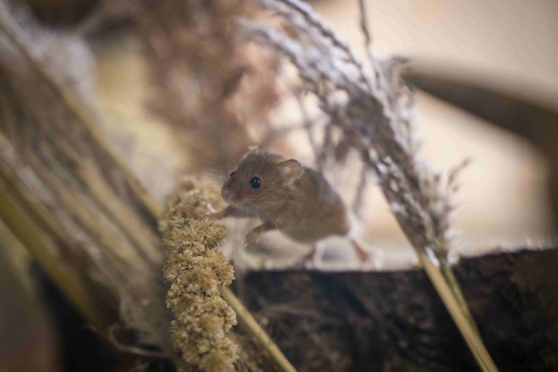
* **sensor-to-harvest mouse distance (centimeters):** 18.7
